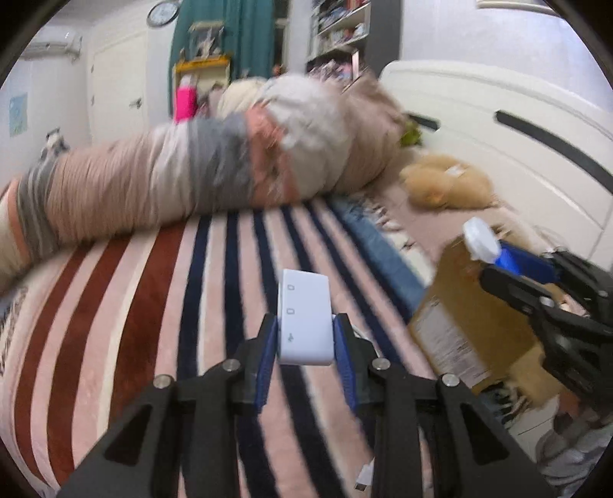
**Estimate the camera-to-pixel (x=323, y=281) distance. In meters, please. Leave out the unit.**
0.13

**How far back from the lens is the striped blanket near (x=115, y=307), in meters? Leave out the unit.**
0.31

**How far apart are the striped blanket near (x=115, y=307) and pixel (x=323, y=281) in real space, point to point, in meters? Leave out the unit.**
0.39

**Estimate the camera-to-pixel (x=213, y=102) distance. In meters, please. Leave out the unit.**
1.86

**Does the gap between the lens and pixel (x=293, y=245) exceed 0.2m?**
yep

